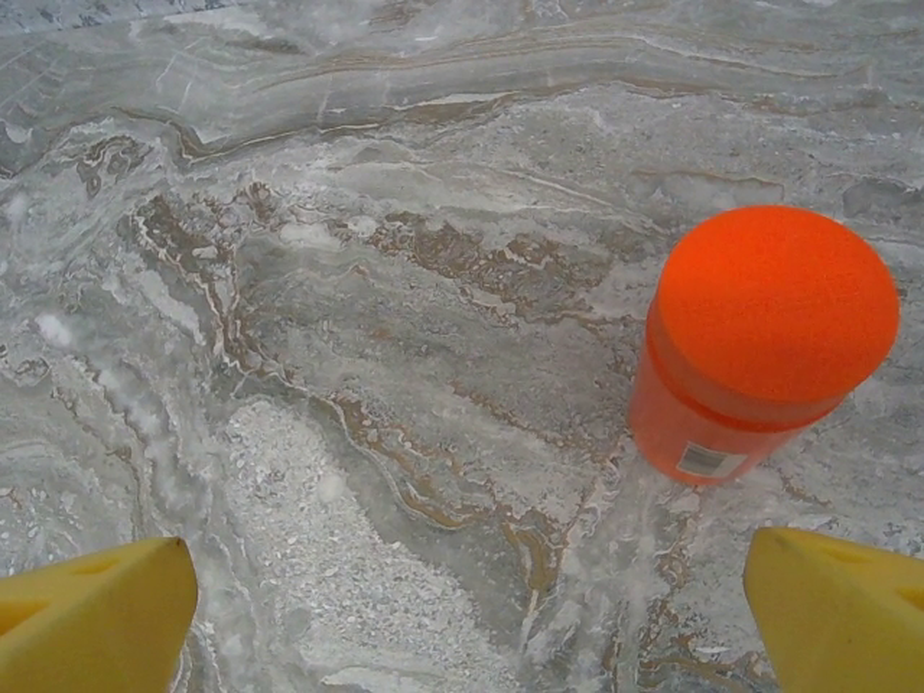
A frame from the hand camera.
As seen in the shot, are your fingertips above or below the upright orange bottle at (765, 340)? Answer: below
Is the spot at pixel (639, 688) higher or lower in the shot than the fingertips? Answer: lower
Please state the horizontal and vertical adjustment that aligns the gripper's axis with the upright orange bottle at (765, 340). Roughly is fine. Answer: right by 7 centimetres, up by 2 centimetres
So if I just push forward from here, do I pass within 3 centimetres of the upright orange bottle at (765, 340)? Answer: no
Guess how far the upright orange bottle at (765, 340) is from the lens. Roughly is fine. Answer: 12 centimetres
